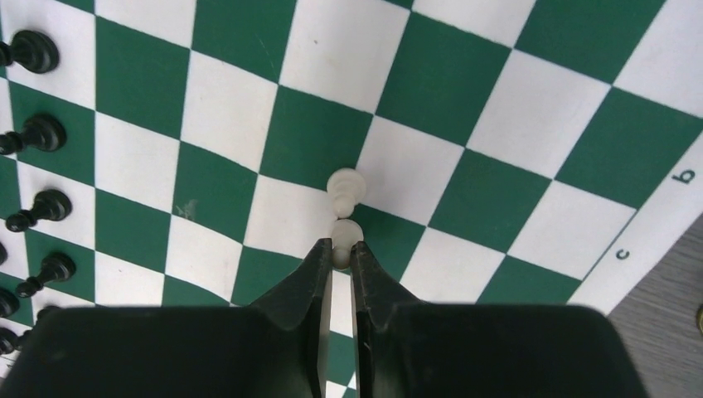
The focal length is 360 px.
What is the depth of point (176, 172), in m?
0.16
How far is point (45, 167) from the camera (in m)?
0.16
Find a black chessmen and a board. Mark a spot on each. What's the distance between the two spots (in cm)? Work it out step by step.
Black chessmen: at (32, 51), depth ≈ 13.2 cm
Board: at (508, 111), depth ≈ 13.0 cm
Offset in the image plane ≈ 17.8 cm
Depth offset = 13.2 - 13.0 = 0.2 cm
Distance = √(offset in the image plane² + depth offset²) = √(17.8² + 0.2²) = 17.8 cm
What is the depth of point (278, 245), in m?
0.17
